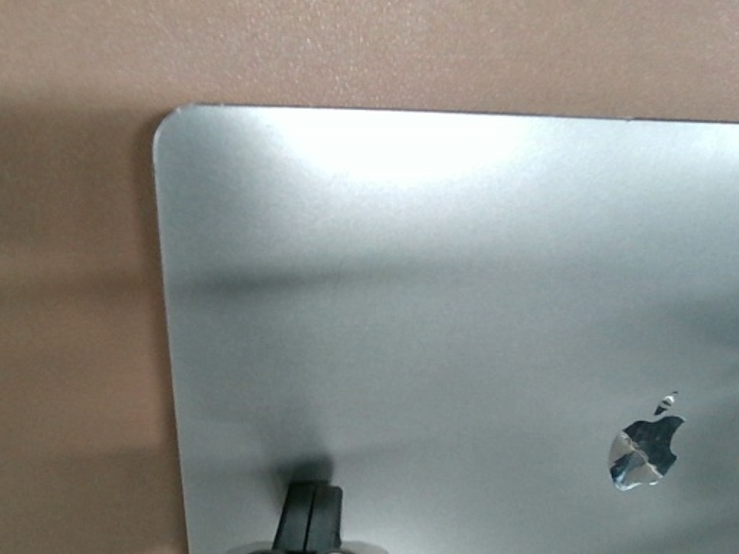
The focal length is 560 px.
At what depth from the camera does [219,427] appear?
0.146 metres

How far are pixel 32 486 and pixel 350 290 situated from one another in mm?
98

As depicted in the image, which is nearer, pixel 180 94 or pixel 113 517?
pixel 180 94

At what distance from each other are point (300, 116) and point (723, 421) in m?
0.193

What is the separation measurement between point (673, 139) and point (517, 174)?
5.1cm

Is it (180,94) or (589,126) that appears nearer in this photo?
(180,94)

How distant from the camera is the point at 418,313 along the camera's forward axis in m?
0.155

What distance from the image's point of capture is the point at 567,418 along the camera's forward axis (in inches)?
7.30

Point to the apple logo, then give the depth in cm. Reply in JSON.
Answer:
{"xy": [645, 453], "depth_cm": 20.3}

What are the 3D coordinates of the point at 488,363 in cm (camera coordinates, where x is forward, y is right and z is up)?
(16.8, 3.5, -2.6)

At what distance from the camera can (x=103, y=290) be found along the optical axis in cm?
13.2

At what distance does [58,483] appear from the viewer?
5.60 inches

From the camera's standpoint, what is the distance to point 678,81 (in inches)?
6.53

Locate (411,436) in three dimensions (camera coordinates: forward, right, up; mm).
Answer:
(167, 13, -48)

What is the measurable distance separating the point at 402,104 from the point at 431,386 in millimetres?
79

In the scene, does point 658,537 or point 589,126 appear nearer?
point 589,126

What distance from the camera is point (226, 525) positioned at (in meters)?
0.156

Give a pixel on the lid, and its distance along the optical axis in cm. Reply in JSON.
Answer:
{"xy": [462, 287], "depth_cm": 15.7}

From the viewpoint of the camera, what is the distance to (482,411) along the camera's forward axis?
173 millimetres
